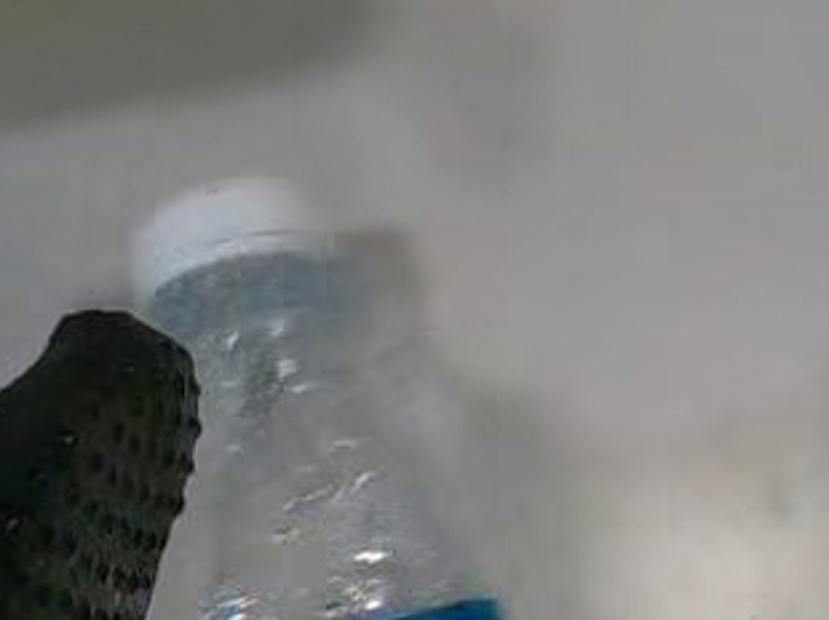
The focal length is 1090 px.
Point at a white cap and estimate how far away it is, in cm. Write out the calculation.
Position in the image: (250, 215)
Edges: (133, 255), (307, 205)
Size in pixels = √((307 − 133)² + (255 − 205)²) = 181 px
Actual size ≈ 2.8 cm
Depth = focal length × actual size ÷ size in pixels = 1090 × 2.8 ÷ 181 = 16.9 cm
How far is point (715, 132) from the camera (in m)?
0.21
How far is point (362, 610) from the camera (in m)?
0.15
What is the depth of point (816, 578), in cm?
18.2
